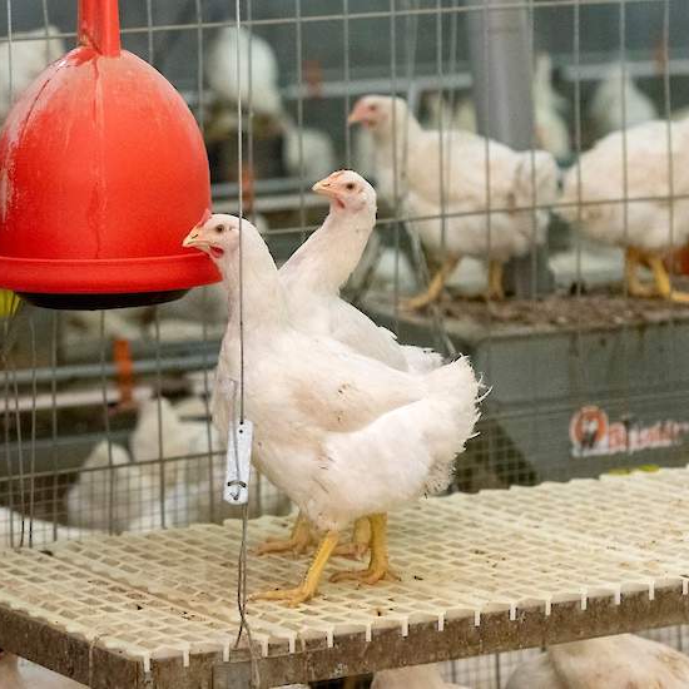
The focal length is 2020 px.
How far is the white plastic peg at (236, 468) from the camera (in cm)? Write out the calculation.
Edges: (242, 421), (236, 505)
Physical span ≈ 11.5 cm
Apparent span = √((242 − 236)² + (505 − 421)²) = 84 px
Depth = focal length × physical span / apparent span = 2020 × 11.5 / 84 = 276.5 cm
